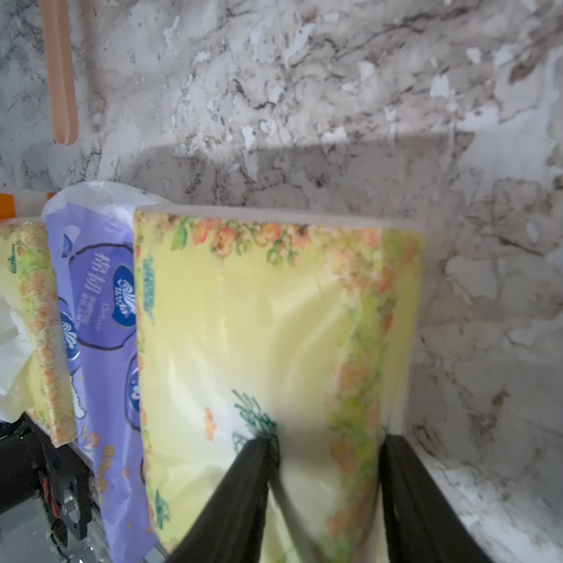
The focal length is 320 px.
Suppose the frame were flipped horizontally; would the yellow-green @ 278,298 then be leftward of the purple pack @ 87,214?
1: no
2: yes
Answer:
2
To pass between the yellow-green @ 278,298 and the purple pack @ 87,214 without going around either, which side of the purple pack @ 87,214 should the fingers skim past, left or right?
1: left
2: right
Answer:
2
